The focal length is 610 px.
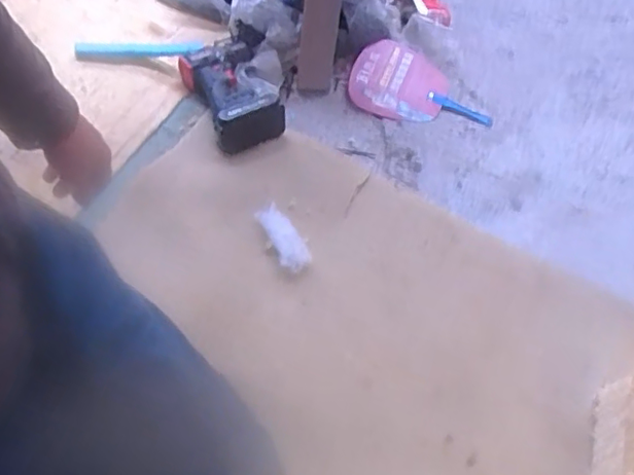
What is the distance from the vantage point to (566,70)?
1232 mm

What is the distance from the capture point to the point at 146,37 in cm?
111.0

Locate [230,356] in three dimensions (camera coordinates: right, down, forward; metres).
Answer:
(-0.119, 0.163, 0.828)

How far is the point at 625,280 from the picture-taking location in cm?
93.5

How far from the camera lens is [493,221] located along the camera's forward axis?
0.988 metres

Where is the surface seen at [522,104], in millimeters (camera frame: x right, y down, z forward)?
(341, -222, 1033)

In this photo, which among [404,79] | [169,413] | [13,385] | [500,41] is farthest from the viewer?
[500,41]

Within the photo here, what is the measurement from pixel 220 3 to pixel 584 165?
723 mm

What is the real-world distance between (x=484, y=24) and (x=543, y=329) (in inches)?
26.91

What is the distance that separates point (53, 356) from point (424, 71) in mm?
884

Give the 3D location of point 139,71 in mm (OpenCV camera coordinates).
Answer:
(-320, -299, 1078)

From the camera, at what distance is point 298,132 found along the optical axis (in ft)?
3.412

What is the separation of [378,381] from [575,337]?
0.301 m

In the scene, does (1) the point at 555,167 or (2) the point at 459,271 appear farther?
(1) the point at 555,167

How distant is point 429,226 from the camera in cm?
97.3

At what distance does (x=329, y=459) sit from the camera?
0.794m

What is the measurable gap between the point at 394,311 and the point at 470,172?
0.301 meters

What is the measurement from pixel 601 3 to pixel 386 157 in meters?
0.646

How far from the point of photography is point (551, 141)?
3.595ft

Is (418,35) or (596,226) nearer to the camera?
(596,226)

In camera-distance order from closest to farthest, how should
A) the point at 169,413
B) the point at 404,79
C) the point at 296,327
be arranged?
1. the point at 169,413
2. the point at 296,327
3. the point at 404,79

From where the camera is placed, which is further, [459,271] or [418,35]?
[418,35]

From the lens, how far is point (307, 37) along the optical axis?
1148 mm
